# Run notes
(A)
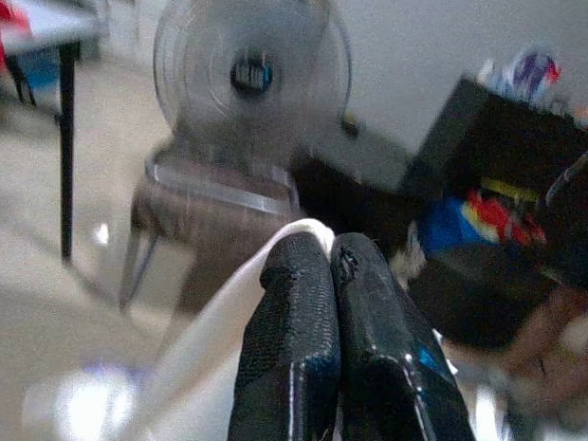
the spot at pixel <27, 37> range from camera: 26.8 inches
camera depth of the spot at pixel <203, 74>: 36.3 inches
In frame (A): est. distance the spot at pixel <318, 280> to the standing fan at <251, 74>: 36.3 inches
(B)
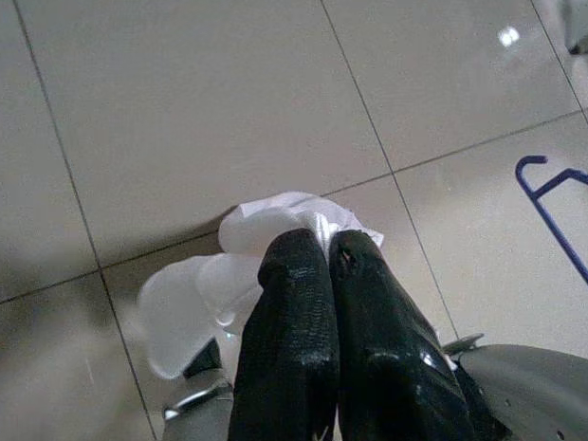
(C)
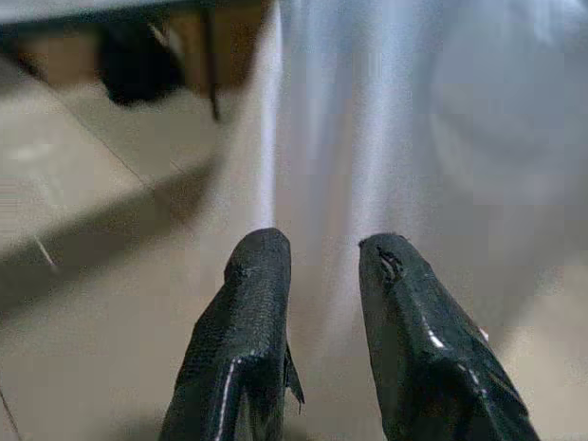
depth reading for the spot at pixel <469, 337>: 2.4 inches
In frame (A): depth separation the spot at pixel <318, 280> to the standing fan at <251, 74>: 33.1 inches
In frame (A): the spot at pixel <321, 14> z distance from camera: 34.6 inches
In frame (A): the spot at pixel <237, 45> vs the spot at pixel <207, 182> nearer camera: the spot at pixel <237, 45>
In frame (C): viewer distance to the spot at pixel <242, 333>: 2.4 inches
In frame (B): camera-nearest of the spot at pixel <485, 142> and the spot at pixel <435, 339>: the spot at pixel <435, 339>
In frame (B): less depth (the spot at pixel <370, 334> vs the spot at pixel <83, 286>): the spot at pixel <370, 334>
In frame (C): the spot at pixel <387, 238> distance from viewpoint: 3.4 inches
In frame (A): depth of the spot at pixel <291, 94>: 36.7 inches
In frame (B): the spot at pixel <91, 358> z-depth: 23.8 inches
